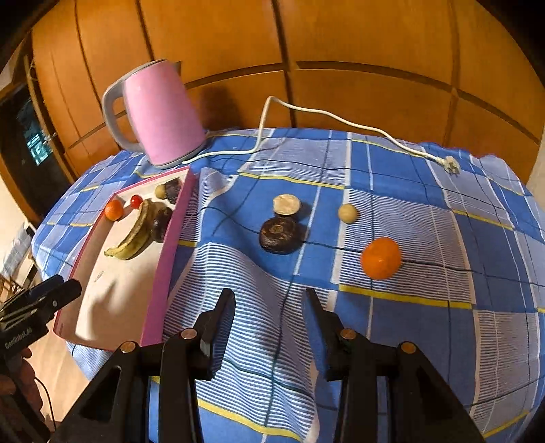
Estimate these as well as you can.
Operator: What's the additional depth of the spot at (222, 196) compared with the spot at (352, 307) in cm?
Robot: 11.3
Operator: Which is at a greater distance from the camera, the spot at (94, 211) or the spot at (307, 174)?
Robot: spot at (94, 211)
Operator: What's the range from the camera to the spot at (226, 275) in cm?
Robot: 17.9
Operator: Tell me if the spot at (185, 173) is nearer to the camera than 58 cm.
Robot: yes
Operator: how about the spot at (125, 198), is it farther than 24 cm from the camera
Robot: yes
